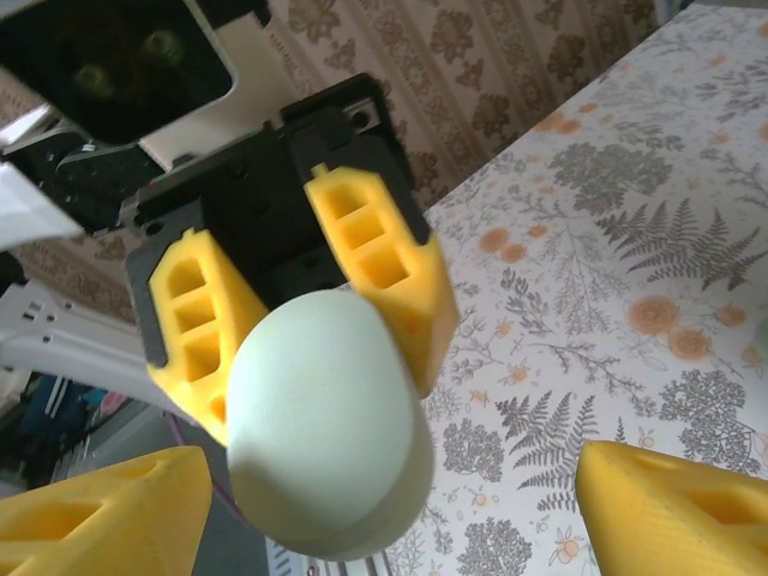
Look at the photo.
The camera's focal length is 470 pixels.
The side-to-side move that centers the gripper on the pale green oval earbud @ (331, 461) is 0.012 metres to the left.
